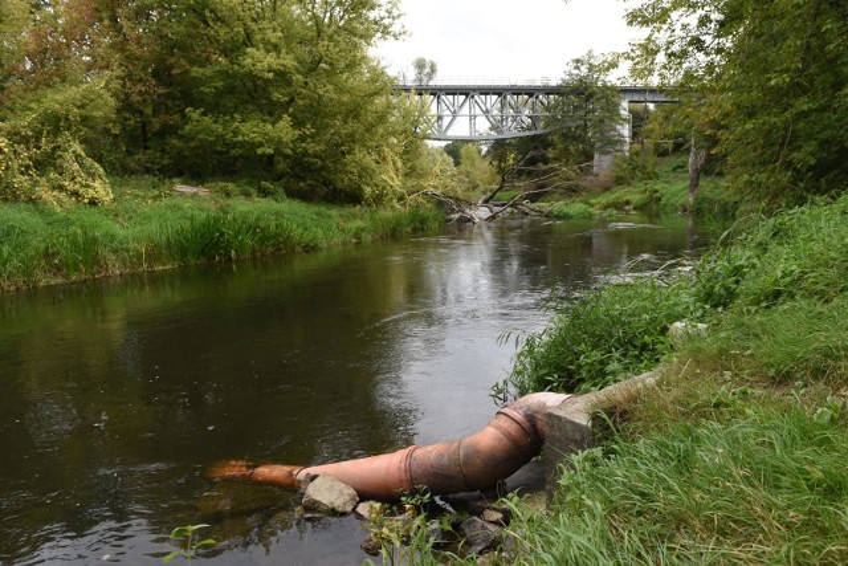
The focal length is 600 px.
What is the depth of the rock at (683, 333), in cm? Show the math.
Edges: (668, 337), (707, 324)
Physical size ≈ 30.2 cm
Apparent size = √((707 - 668)² + (337 - 324)²) = 41 px
Depth = focal length × physical size / apparent size = 600 × 30.2 / 41 = 442.0 cm
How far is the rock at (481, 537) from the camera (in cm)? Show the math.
Edges: (461, 531), (502, 531)
Physical size ≈ 24.2 cm
Apparent size = 502 - 461 = 41 px
Depth = focal length × physical size / apparent size = 600 × 24.2 / 41 = 354.1 cm
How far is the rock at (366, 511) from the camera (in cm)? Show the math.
Edges: (354, 510), (380, 510)
Physical size ≈ 16.9 cm
Apparent size = 380 - 354 = 26 px
Depth = focal length × physical size / apparent size = 600 × 16.9 / 26 = 390.0 cm
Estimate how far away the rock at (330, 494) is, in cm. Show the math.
Edges: (303, 490), (359, 499)
Physical size ≈ 37.1 cm
Apparent size = √((359 - 303)² + (499 - 490)²) = 57 px
Depth = focal length × physical size / apparent size = 600 × 37.1 / 57 = 390.5 cm
